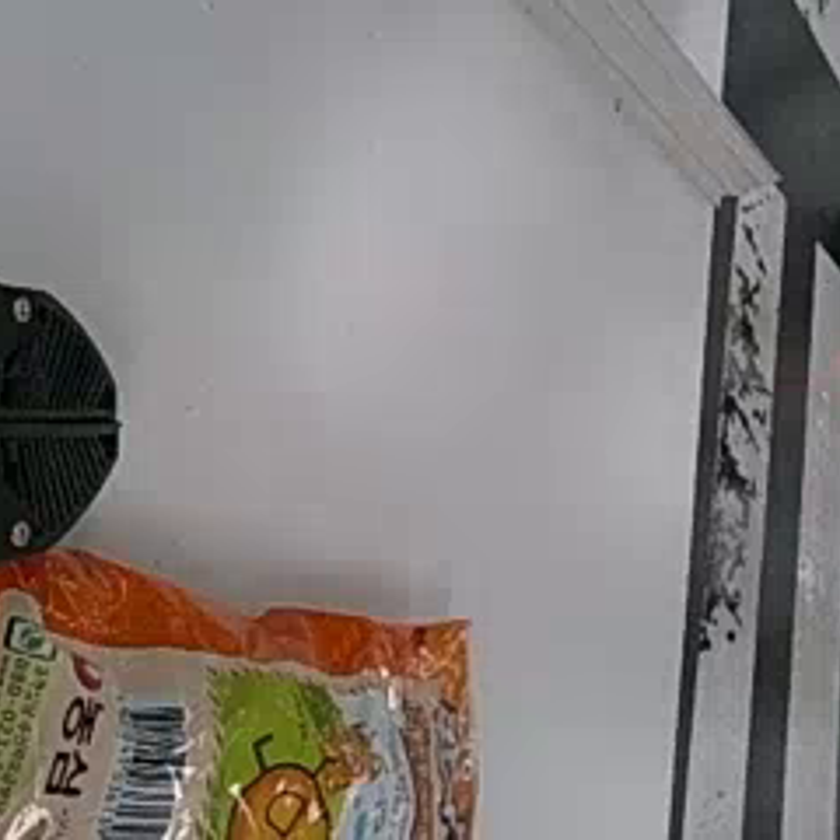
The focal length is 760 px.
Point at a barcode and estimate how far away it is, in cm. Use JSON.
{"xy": [155, 757], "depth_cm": 19.0}
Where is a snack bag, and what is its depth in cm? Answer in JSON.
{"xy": [232, 694], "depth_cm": 21.0}
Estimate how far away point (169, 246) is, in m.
0.261
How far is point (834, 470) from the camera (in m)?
3.000
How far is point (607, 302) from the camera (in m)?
0.454
